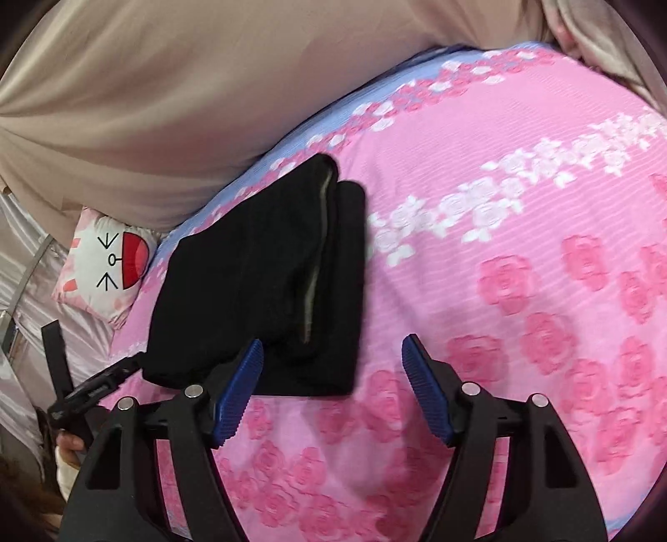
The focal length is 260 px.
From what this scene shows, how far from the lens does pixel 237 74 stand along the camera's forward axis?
310 millimetres

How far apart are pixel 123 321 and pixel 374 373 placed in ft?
2.949

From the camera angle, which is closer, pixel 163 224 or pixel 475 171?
pixel 475 171

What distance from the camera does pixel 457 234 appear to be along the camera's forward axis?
0.151 meters

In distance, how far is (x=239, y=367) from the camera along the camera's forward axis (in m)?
0.092

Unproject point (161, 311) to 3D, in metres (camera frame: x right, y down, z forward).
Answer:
(-0.216, 0.050, 0.268)

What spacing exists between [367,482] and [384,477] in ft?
0.033

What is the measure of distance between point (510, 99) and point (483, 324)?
27.8 cm

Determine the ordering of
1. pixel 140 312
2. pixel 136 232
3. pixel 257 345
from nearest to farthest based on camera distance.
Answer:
pixel 257 345 → pixel 140 312 → pixel 136 232

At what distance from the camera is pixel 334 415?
130 mm

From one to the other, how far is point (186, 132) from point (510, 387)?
23.02 inches

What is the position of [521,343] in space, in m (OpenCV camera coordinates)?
(0.091, 0.034, 0.094)

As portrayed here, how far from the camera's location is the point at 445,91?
10.77 inches

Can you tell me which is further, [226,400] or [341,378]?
[341,378]

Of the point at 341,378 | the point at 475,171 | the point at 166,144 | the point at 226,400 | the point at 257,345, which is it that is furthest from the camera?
the point at 166,144

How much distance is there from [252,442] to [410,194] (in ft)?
0.755

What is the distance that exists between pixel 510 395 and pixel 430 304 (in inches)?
2.74

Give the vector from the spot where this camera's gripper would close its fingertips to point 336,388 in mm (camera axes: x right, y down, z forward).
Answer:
(2, 30, 5)

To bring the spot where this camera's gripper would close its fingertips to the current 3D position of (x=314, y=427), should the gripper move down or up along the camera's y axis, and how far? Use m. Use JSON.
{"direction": "down", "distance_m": 0.057}

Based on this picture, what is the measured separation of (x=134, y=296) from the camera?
677 mm

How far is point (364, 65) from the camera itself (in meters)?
0.348

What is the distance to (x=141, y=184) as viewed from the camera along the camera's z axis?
0.516m

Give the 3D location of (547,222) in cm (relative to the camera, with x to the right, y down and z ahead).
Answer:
(13.3, -3.0, 11.3)

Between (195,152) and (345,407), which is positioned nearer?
(345,407)

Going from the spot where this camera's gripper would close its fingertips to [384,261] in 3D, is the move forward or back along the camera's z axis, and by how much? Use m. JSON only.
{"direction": "forward", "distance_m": 0.046}

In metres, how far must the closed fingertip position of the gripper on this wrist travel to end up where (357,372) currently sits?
0.028

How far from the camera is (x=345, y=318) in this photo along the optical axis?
155 millimetres
